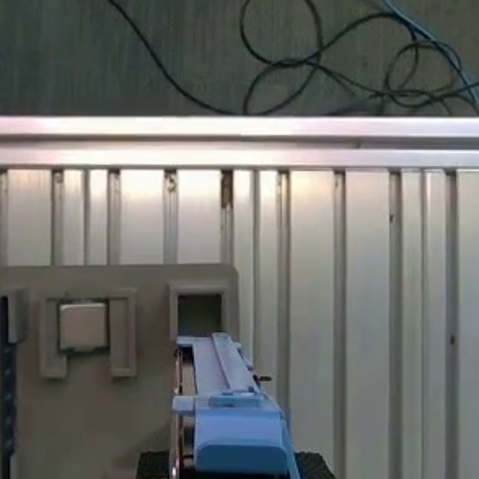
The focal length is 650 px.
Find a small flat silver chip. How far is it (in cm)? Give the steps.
Location: (83, 325)
Edge pixels: (83, 302), (83, 351)
Size in pixels = 351 − 302 = 49 px
Real size ≈ 3.3 cm
Distance = focal length × real size / size in pixels = 650 × 3.3 / 49 = 43.8 cm
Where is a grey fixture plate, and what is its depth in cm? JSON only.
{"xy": [83, 439], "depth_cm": 44.4}
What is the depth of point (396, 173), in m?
0.467
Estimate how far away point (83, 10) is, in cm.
131.3
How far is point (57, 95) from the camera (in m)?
1.309
